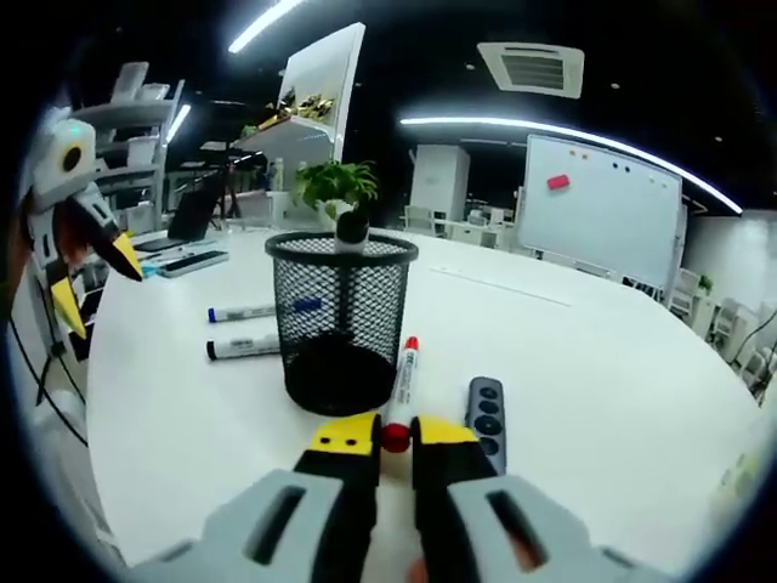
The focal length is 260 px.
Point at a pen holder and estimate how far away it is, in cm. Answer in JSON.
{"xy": [338, 346], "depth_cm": 12.4}
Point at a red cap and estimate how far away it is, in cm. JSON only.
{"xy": [395, 440], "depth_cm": 10.2}
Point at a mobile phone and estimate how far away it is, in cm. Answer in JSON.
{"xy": [198, 261], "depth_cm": 38.4}
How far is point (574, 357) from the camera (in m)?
0.224
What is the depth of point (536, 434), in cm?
13.0
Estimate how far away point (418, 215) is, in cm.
349.6
